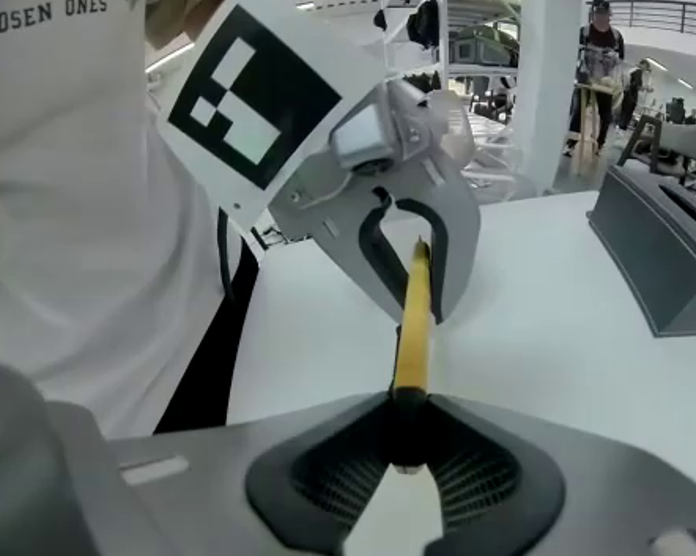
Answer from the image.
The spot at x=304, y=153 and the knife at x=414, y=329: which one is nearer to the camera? the spot at x=304, y=153
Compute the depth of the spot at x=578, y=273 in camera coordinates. approx. 176 mm
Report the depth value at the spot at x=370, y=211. approx. 129 mm
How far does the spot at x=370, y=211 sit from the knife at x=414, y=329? approx. 68 mm
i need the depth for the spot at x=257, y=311 approx. 265 mm
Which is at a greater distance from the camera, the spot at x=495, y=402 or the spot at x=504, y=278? the spot at x=504, y=278
